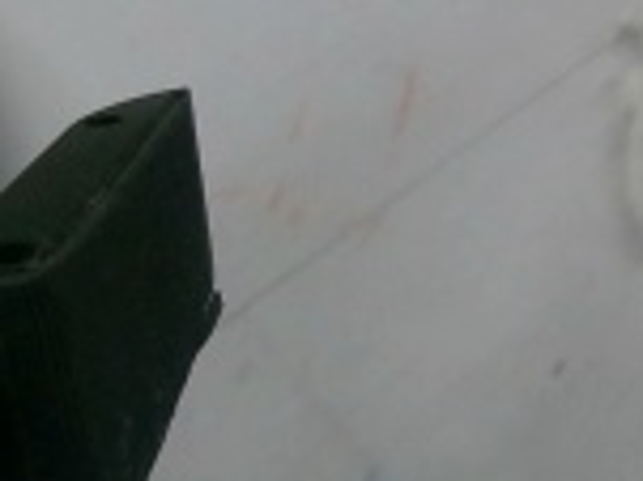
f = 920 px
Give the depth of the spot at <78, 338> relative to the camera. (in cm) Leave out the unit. 8.0
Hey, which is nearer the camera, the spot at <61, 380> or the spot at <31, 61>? spot at <61, 380>
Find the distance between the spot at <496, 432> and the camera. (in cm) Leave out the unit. 16.3
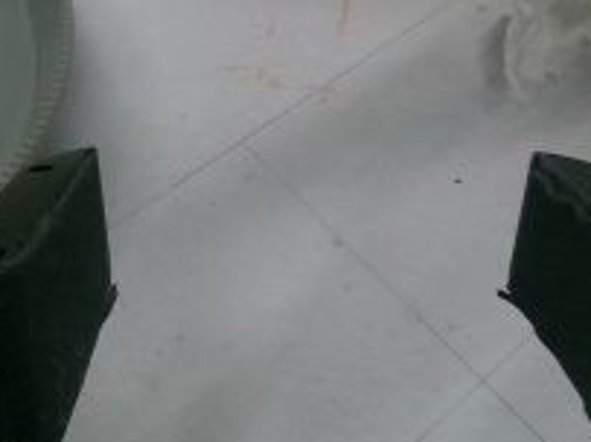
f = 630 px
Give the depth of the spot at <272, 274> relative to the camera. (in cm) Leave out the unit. 16.3
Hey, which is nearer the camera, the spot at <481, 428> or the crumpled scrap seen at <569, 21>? spot at <481, 428>
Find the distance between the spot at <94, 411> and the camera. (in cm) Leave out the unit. 14.3
